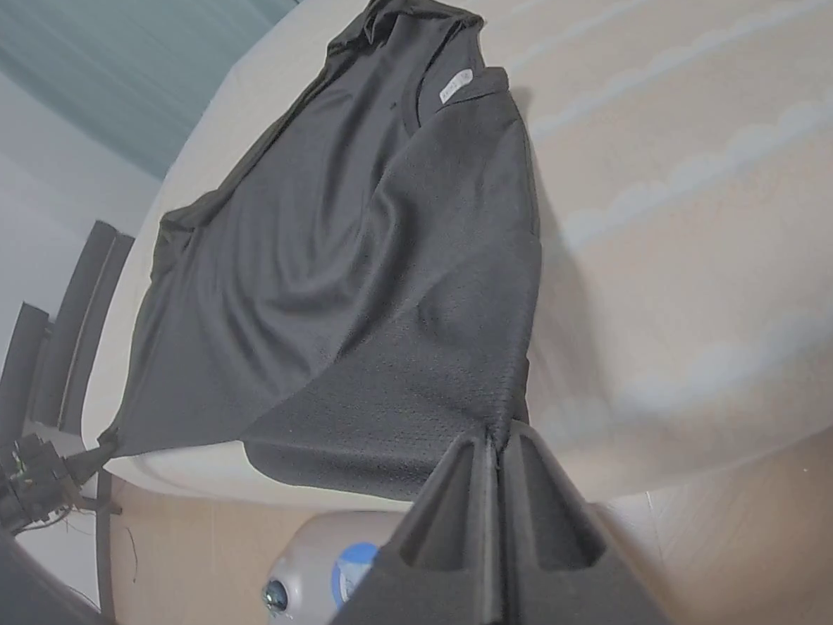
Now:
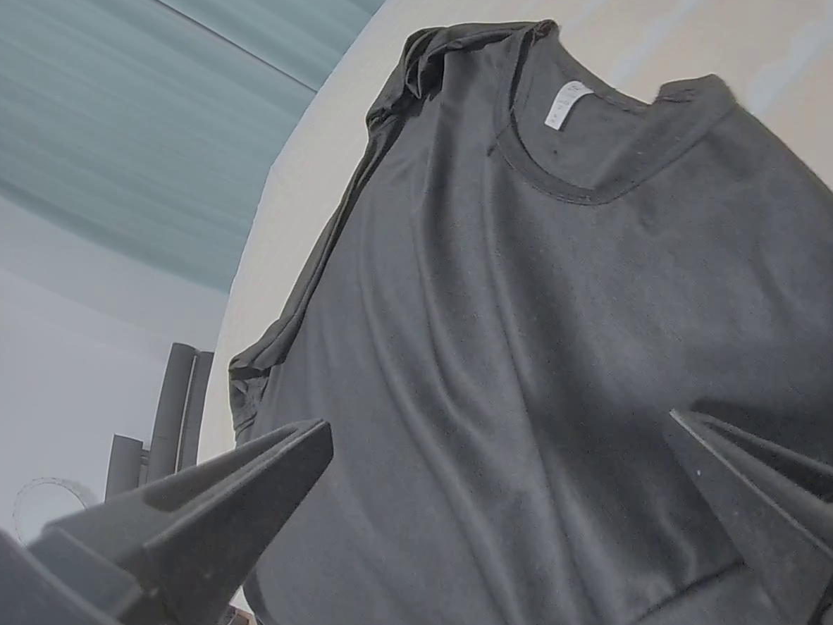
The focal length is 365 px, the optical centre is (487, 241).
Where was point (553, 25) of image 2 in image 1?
[479, 20]
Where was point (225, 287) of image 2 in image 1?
[161, 174]
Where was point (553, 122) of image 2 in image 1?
[443, 97]
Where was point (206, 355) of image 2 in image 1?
[127, 238]
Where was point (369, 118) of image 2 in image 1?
[330, 47]
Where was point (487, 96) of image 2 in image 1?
[414, 61]
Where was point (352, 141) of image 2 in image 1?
[310, 65]
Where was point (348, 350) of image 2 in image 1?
[256, 233]
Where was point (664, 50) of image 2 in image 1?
[533, 63]
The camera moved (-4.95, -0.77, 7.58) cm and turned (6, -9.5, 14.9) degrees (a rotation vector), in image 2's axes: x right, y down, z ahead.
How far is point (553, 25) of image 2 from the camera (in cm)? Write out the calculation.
Same point in image 1: (479, 20)
Lens distortion: too large to triangulate
Depth by eye: about 23.7 cm
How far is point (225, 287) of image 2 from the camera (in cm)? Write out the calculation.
Same point in image 1: (161, 174)
Lens distortion: too large to triangulate
Depth by eye: about 220.6 cm
